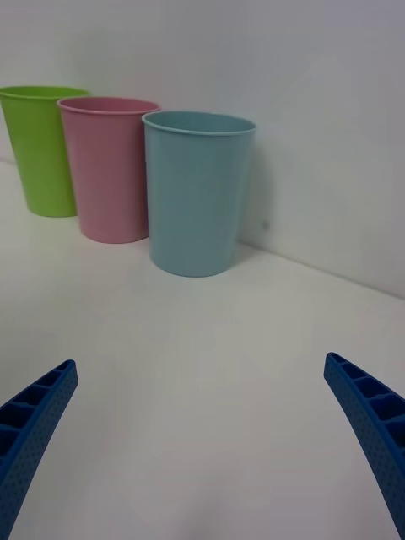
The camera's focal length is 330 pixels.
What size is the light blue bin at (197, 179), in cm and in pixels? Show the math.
True span ≈ 26.5 cm
Opposite edges: (199, 112), (199, 276)
Apparent span = 276 − 112 = 164 px
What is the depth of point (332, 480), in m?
0.291
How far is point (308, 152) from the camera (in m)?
0.511
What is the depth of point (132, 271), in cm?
54.0
